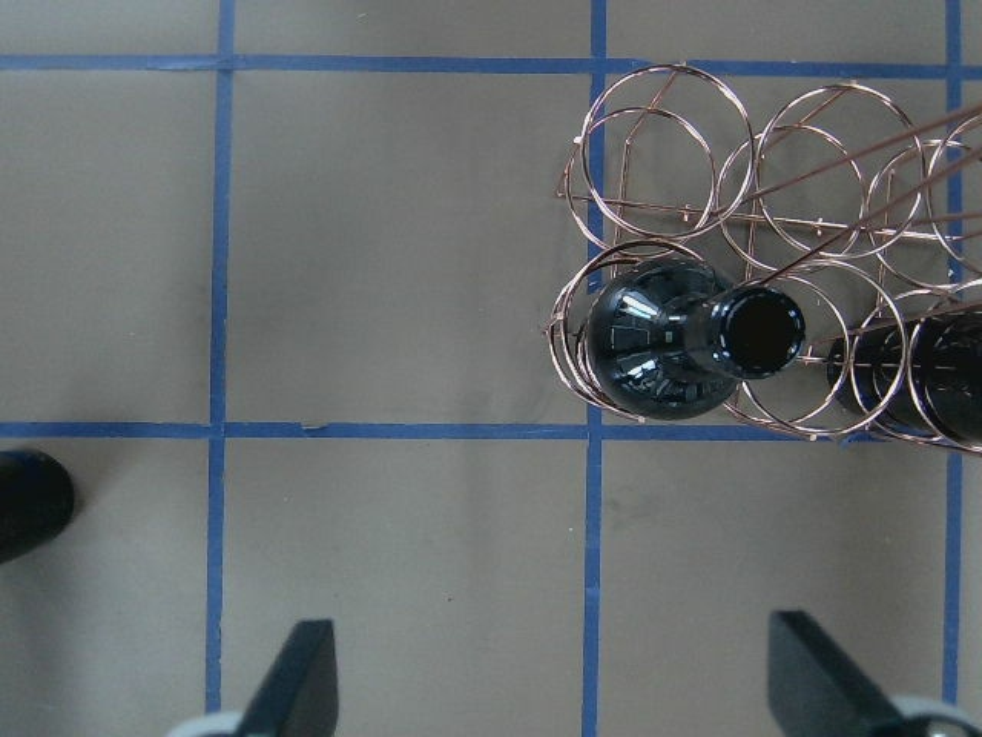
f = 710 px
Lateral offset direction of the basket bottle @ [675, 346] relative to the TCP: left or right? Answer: right
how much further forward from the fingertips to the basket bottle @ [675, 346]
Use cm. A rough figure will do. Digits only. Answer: 11
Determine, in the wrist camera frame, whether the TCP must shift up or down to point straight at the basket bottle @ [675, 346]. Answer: up
